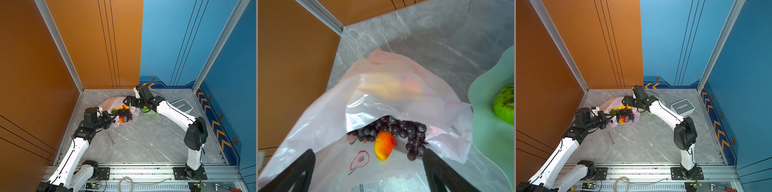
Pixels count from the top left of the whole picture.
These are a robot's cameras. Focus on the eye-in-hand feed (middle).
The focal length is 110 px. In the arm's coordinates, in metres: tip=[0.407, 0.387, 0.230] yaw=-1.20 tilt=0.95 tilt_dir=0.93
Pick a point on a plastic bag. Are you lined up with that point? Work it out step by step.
Plastic bag: pixel (386, 103)
Spot straight below the gripper: (419, 138)
Offset right in the image ~ -0.001 m
Offset up in the image ~ 0.050 m
Image right, in the arm's axes = (cos(yaw), sin(yaw)) = (cos(-1.20), sin(-1.20)) = (0.362, -0.932)
Image up, in the arm's axes = (-sin(yaw), cos(yaw)) = (0.932, 0.362)
Move = offset right * image right + offset up * image up = -0.001 * (0.362, -0.932) + 0.050 * (0.932, 0.362) = (0.046, 0.019) m
Target = tip + move = (0.407, 0.387) + (0.046, 0.019) = (0.453, 0.406) m
Distance to move = sqrt(0.046**2 + 0.019**2) = 0.050 m
Lined up (within 0.02 m)? 0.050 >= 0.02, so no
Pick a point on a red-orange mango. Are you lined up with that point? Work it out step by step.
Red-orange mango: pixel (384, 146)
Spot straight below the gripper: (419, 138)
Offset right in the image ~ -0.080 m
Offset up in the image ~ -0.019 m
Image right, in the arm's axes = (cos(yaw), sin(yaw)) = (cos(-1.20), sin(-1.20)) = (0.362, -0.932)
Image up, in the arm's axes = (-sin(yaw), cos(yaw)) = (0.932, 0.362)
Move = offset right * image right + offset up * image up = -0.080 * (0.362, -0.932) + (-0.019) * (0.932, 0.362) = (-0.047, 0.068) m
Target = tip + move = (0.407, 0.387) + (-0.047, 0.068) = (0.360, 0.455) m
Distance to move = sqrt((-0.047)**2 + 0.068**2) = 0.083 m
Lined up (within 0.02 m)? 0.083 >= 0.02, so no
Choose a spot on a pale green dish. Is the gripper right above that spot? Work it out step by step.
Pale green dish: pixel (486, 132)
Spot straight below the gripper: (419, 138)
Offset right in the image ~ 0.106 m
Offset up in the image ~ 0.011 m
Image right, in the arm's axes = (cos(yaw), sin(yaw)) = (cos(-1.20), sin(-1.20)) = (0.362, -0.932)
Image up, in the arm's axes = (-sin(yaw), cos(yaw)) = (0.932, 0.362)
Move = offset right * image right + offset up * image up = 0.106 * (0.362, -0.932) + 0.011 * (0.932, 0.362) = (0.049, -0.095) m
Target = tip + move = (0.407, 0.387) + (0.049, -0.095) = (0.456, 0.292) m
Distance to move = sqrt(0.049**2 + (-0.095)**2) = 0.107 m
Lined up (within 0.02 m)? 0.107 >= 0.02, so no
